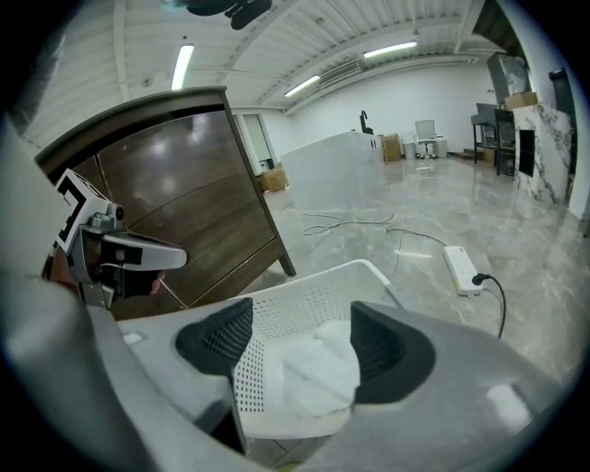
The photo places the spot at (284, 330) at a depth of 32.8 cm.
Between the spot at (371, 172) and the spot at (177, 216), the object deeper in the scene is the spot at (371, 172).
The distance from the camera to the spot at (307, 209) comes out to 136.1 cm.
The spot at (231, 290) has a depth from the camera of 40.6 cm.
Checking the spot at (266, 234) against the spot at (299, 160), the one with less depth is the spot at (266, 234).
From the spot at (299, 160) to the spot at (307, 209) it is 46.3 cm.
